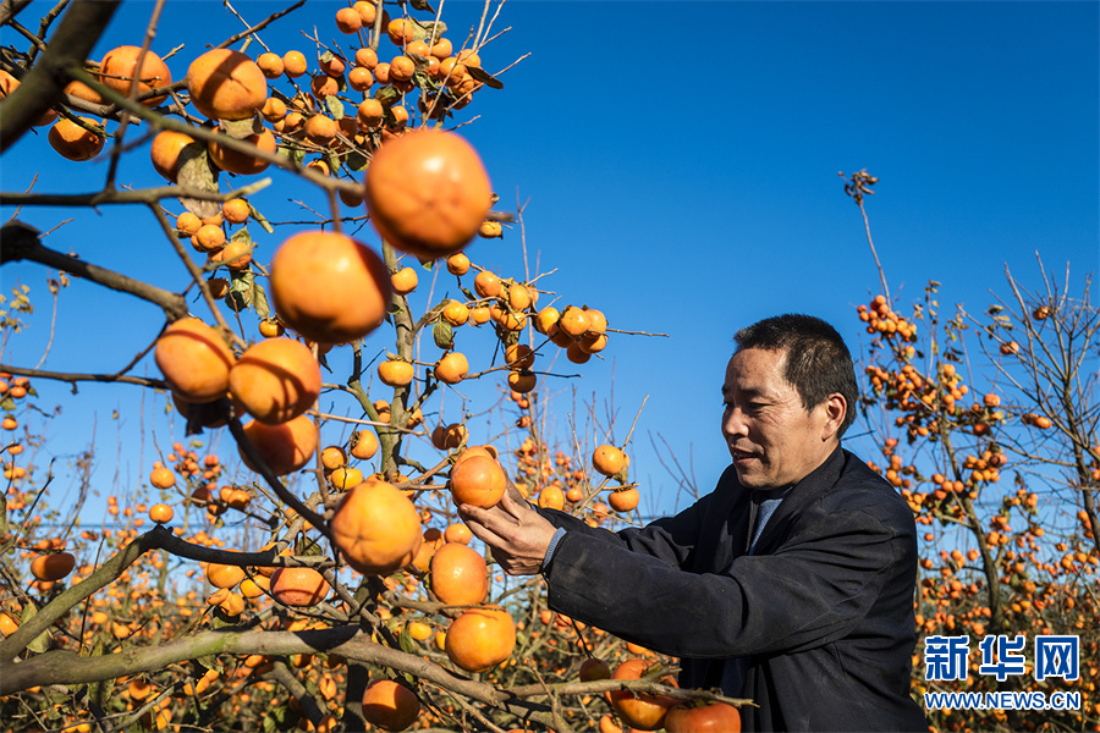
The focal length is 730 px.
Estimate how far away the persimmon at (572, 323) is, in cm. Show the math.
Endpoints: (573, 306), (573, 337)
Actual span ≈ 9.7 cm
Apparent span = 337 - 306 = 31 px
Distance from the camera = focal length × actual span / apparent span = 730 × 9.7 / 31 = 228.4 cm
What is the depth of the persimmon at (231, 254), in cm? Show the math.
Endpoints: (210, 257), (251, 257)
Actual span ≈ 9.1 cm
Apparent span = 251 - 210 = 41 px
Distance from the camera = focal length × actual span / apparent span = 730 × 9.1 / 41 = 162.0 cm
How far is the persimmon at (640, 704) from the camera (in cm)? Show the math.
Endpoints: (619, 664), (660, 729)
Actual span ≈ 17.2 cm
Apparent span = √((660 - 619)² + (729 - 664)²) = 77 px
Distance from the camera = focal length × actual span / apparent span = 730 × 17.2 / 77 = 163.1 cm
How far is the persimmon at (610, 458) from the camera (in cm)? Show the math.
Endpoints: (592, 460), (628, 460)
Actual span ≈ 12.0 cm
Apparent span = 628 - 592 = 36 px
Distance from the camera = focal length × actual span / apparent span = 730 × 12.0 / 36 = 243.3 cm
